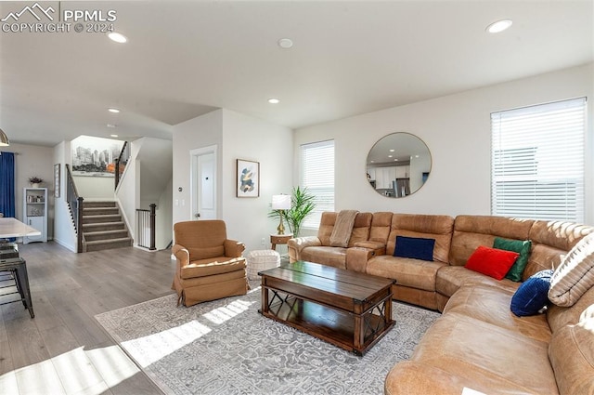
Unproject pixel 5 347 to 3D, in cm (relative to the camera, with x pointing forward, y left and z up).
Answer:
(226, 241, -123)

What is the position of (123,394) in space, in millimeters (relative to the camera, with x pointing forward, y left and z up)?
(1751, 1105, -1256)

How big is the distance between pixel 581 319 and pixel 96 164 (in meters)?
10.9

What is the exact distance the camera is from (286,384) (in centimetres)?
185

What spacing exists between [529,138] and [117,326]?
5.11 meters

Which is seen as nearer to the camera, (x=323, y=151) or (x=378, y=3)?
(x=378, y=3)

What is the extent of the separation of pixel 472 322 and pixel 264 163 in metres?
4.16

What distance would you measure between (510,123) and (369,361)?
344 centimetres

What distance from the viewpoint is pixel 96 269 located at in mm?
4715

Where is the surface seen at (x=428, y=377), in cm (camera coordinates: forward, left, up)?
(113, -54, -74)

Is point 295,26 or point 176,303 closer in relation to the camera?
point 295,26

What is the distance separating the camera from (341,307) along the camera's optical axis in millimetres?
2324

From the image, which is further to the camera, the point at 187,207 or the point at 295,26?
the point at 187,207

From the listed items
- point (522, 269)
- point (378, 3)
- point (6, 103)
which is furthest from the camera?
point (6, 103)

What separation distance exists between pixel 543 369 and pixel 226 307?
274 centimetres

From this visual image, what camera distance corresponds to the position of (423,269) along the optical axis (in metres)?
3.13

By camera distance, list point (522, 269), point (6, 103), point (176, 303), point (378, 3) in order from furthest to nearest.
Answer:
point (6, 103)
point (176, 303)
point (522, 269)
point (378, 3)

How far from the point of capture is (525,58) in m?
2.91

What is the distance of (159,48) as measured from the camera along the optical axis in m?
2.71

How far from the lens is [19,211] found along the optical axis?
25.0 feet

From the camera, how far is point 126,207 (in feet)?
24.4

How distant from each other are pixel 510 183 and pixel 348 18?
2.97 metres

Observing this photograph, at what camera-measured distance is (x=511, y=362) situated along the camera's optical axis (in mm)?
1337
